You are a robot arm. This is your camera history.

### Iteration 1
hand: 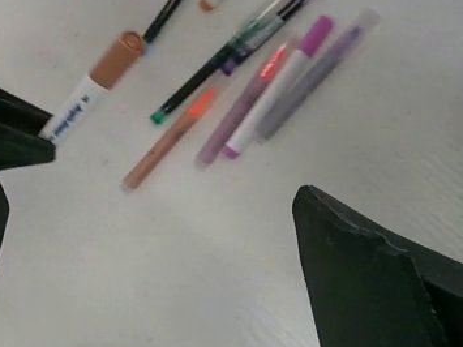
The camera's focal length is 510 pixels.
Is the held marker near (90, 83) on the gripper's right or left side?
Left


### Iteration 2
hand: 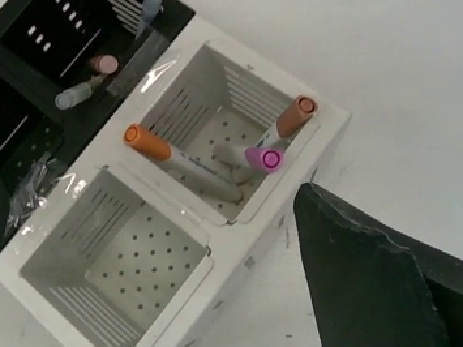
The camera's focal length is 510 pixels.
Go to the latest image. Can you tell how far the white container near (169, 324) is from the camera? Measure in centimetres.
Approx. 25.5 cm

